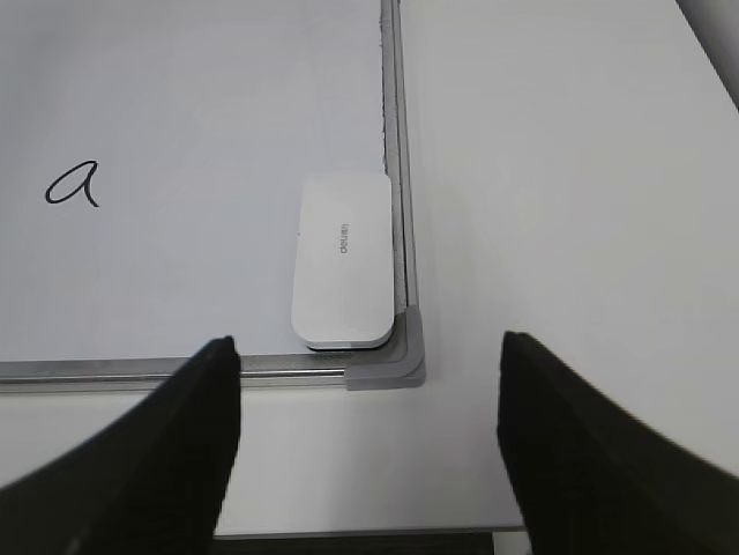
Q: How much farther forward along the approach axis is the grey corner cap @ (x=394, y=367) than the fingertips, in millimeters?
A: 171
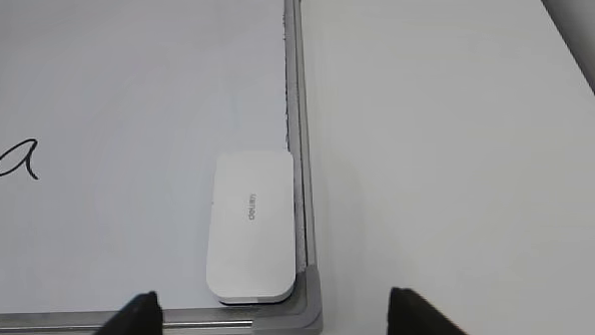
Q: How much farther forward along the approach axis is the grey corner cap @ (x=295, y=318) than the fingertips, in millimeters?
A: 170
